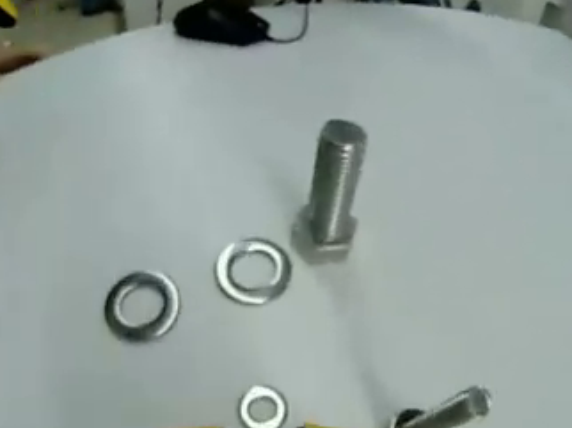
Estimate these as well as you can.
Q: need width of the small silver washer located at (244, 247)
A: About 1.4 inches.
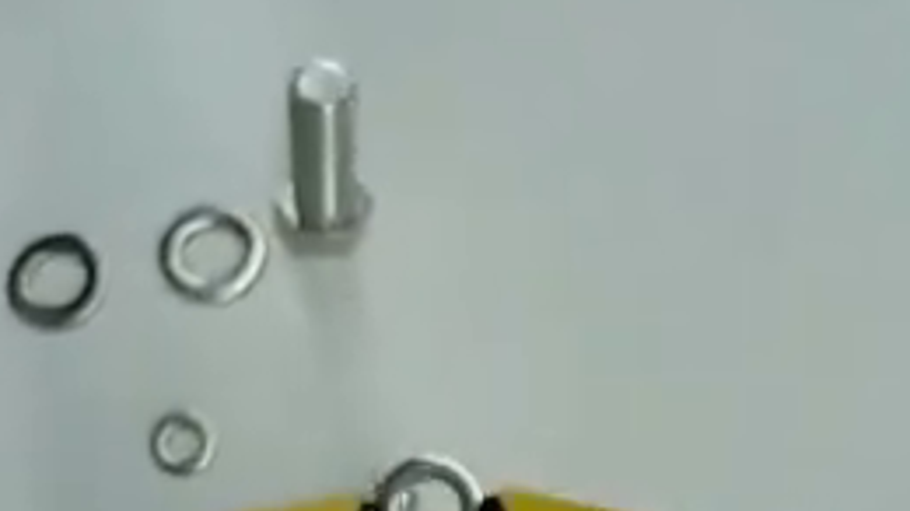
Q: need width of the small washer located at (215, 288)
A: About 1.4 inches.
